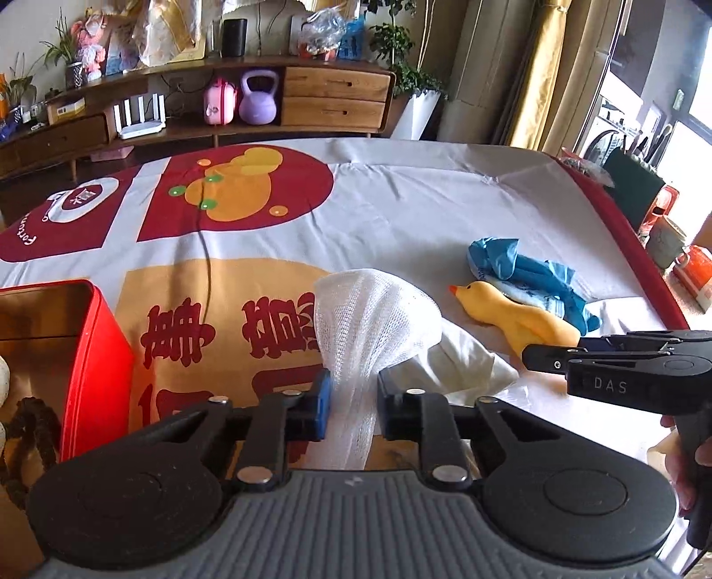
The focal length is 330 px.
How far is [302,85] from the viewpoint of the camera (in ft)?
4.131

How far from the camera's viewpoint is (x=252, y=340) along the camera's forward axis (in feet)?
0.700

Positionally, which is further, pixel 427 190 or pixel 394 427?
pixel 427 190

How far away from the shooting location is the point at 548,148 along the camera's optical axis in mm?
1436

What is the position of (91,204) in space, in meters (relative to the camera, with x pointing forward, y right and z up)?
(0.290, -0.304, 0.108)

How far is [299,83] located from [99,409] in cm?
151.2

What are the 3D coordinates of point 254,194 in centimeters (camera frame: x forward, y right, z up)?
(33.6, -10.5, 11.0)

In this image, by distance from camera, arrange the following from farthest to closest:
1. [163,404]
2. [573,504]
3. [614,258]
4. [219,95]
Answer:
1. [219,95]
2. [614,258]
3. [163,404]
4. [573,504]

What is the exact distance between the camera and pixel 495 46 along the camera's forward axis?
1201 millimetres

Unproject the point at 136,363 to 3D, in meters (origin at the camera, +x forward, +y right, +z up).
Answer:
(0.182, -0.141, -0.043)

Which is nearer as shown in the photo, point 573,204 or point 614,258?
point 614,258

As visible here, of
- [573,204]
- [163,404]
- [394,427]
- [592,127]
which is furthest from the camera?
[592,127]

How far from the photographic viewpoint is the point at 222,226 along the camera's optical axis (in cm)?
29.1

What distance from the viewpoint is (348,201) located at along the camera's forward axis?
0.353 metres

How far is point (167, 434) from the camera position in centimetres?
7.0

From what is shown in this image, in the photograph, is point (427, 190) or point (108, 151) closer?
point (427, 190)

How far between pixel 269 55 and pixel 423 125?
2.952 ft

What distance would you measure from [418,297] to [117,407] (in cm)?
17.8

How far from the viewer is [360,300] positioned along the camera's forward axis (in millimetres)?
158

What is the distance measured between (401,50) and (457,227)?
1535 mm

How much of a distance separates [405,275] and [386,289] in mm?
124

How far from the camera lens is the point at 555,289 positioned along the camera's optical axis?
25.3 centimetres
